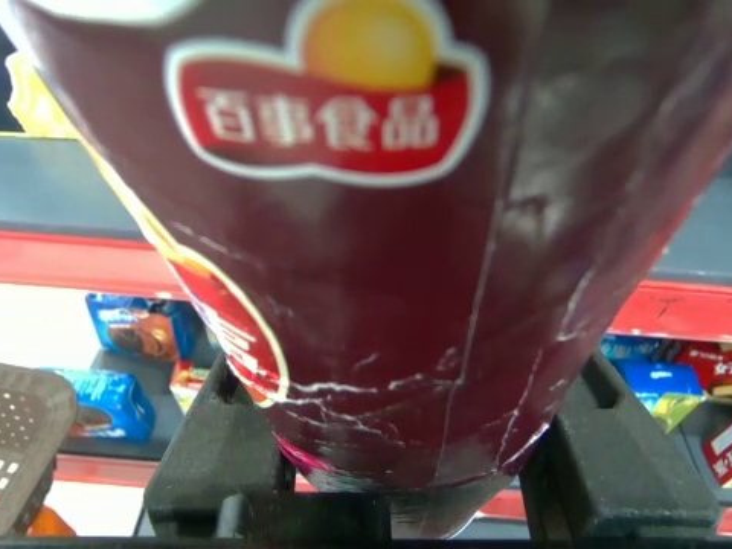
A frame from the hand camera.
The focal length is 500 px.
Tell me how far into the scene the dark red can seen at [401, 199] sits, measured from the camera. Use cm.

3.8

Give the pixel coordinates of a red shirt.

no red shirt visible

